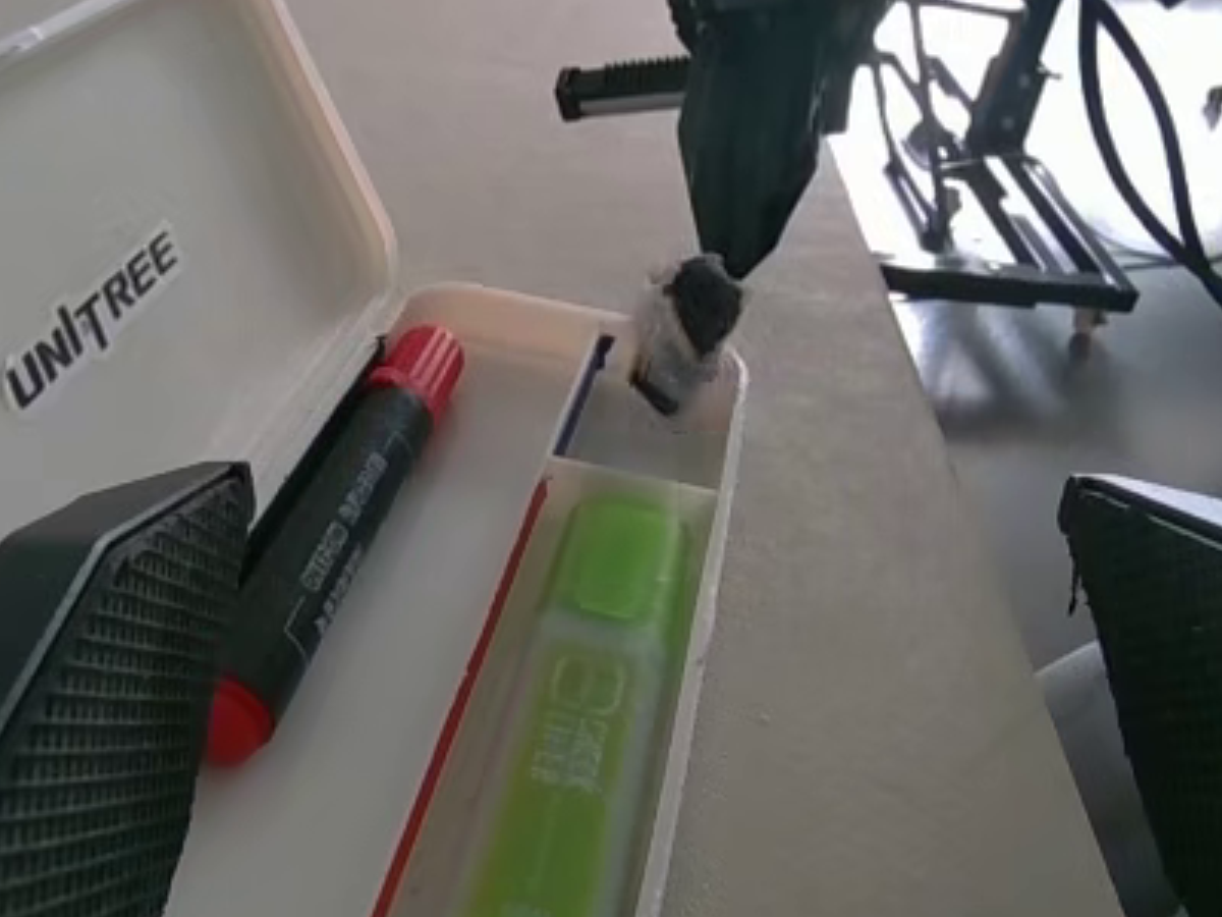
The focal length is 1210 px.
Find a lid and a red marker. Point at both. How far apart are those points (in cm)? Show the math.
Lid: at (96, 261), depth ≈ 21.4 cm
Red marker: at (307, 570), depth ≈ 21.4 cm
Difference in the image plane ≈ 6.7 cm
Depth difference = 21.4 - 21.4 = 0.0 cm
Straight-line distance = √(difference in the image plane² + depth difference²) = √(6.7² + 0.0²) = 6.7 cm
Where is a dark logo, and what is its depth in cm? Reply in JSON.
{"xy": [80, 337], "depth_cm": 20.9}
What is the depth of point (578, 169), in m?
0.385
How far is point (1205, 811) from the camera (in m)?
0.080
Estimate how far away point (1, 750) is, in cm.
6.0
